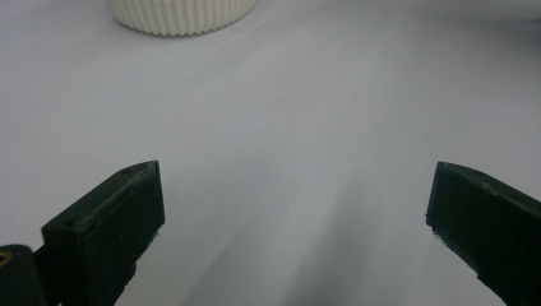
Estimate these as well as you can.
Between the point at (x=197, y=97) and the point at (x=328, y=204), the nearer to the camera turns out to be the point at (x=328, y=204).
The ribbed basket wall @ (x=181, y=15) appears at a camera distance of 0.22m.
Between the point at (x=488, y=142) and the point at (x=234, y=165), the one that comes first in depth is the point at (x=234, y=165).
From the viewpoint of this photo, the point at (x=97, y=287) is 0.06m away.
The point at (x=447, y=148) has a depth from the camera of 0.18m.
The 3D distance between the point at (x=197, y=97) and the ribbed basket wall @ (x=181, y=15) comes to 0.08m.
